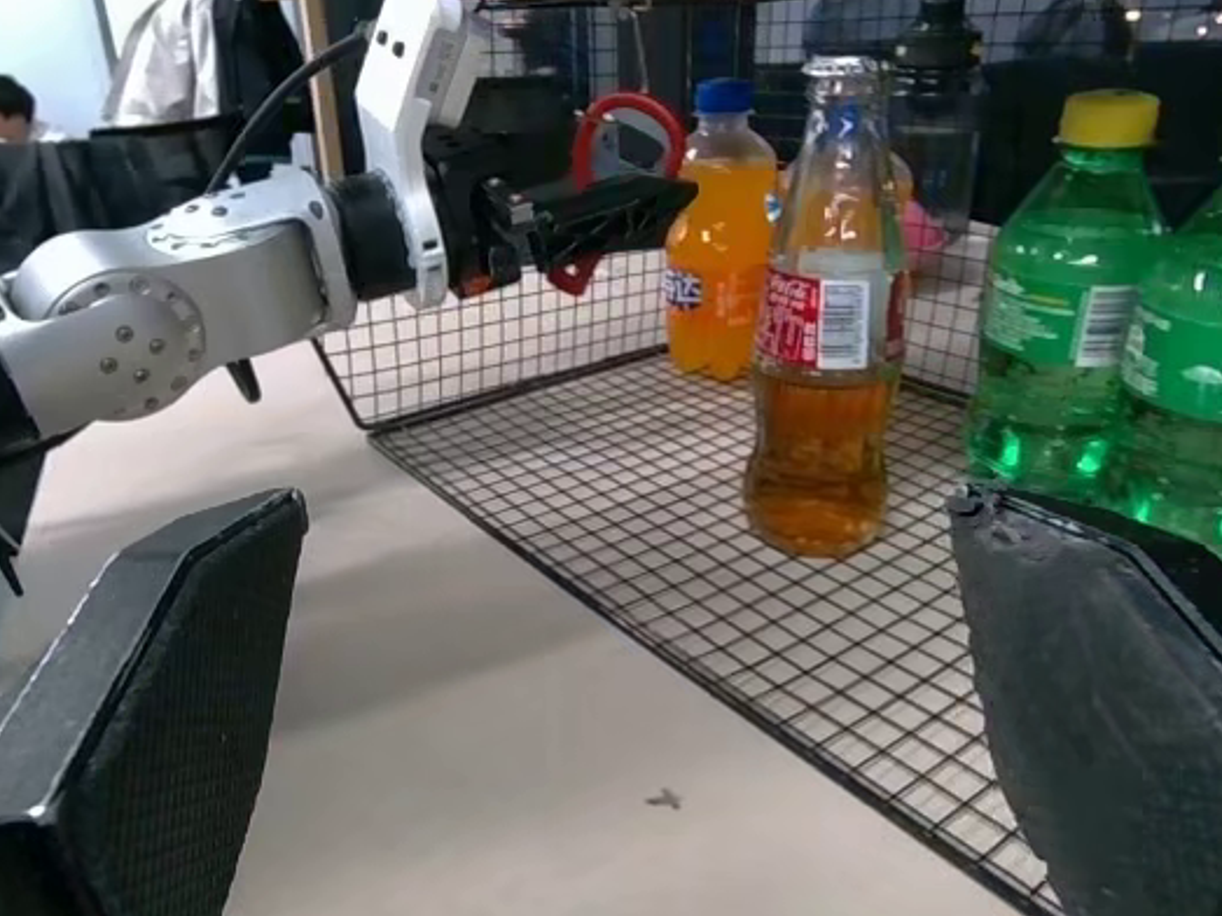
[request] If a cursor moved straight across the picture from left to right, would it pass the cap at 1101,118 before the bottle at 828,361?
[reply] No.
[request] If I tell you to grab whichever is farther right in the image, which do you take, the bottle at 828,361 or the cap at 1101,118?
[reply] The cap.
